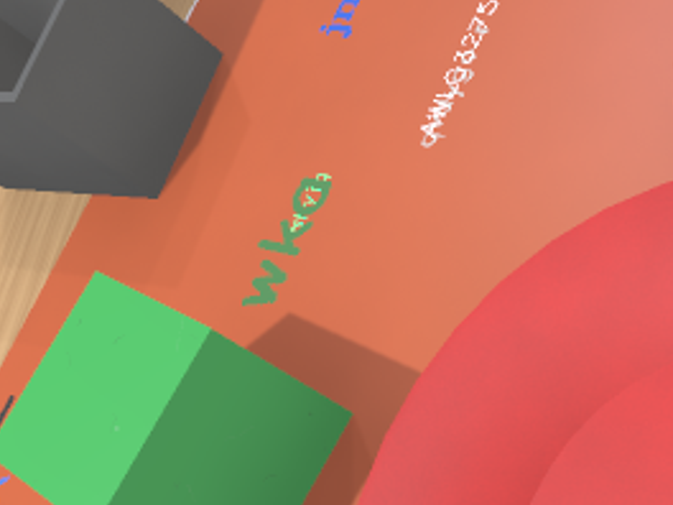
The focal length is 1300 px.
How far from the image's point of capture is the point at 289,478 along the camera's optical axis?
339 millimetres

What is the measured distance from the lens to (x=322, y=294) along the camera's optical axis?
1.237 ft

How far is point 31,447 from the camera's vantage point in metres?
0.335

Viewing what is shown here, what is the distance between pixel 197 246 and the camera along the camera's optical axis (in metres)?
0.425

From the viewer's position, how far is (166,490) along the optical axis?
1.035 ft

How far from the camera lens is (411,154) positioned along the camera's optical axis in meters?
0.381

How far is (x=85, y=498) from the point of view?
31.2 centimetres

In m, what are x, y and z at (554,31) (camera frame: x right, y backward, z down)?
(0.061, -0.367, -0.062)

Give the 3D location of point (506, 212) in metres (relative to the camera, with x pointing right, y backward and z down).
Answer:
(0.045, -0.346, -0.011)

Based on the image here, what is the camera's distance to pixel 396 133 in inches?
15.33

